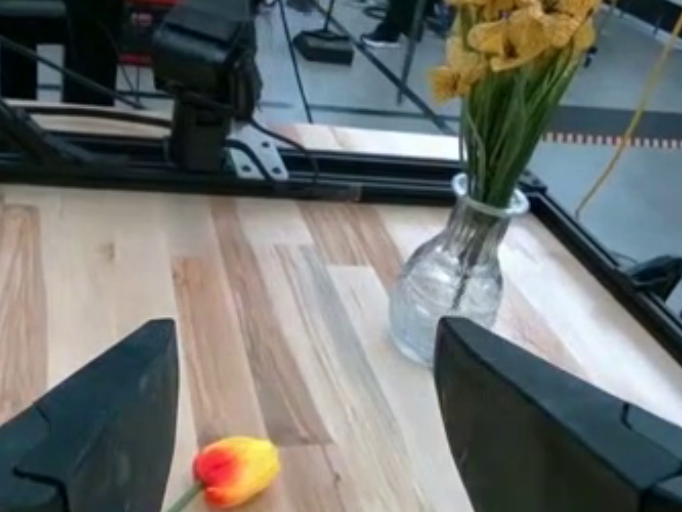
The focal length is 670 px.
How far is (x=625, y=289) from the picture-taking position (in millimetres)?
644

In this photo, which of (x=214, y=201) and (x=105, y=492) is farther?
(x=214, y=201)

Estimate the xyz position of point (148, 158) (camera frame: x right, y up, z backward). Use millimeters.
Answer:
(-190, 96, -632)

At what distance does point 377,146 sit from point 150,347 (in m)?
0.741

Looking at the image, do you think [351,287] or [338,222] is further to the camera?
[338,222]

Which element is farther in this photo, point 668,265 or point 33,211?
point 668,265

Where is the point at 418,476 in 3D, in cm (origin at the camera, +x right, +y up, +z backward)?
(4.5, -13.3, -41.4)

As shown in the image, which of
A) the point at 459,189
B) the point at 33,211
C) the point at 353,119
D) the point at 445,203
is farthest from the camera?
the point at 353,119

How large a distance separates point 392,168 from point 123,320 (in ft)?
1.239

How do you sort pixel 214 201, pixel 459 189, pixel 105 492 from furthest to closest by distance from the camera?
pixel 214 201, pixel 459 189, pixel 105 492

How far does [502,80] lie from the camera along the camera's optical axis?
1.222ft

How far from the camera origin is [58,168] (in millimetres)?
576

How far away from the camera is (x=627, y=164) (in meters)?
3.423

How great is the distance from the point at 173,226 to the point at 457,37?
1.008 feet

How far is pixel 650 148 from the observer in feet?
12.110

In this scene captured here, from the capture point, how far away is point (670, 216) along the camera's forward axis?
2999 millimetres

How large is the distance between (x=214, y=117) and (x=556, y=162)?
2.874 m

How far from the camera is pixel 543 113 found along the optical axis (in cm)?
38.2

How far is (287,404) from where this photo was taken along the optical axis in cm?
43.2

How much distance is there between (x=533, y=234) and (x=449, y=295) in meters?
0.283

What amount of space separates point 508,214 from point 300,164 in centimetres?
30.9

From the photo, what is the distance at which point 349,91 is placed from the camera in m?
3.392

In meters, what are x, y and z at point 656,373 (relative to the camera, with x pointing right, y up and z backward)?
(0.247, -0.093, -0.566)
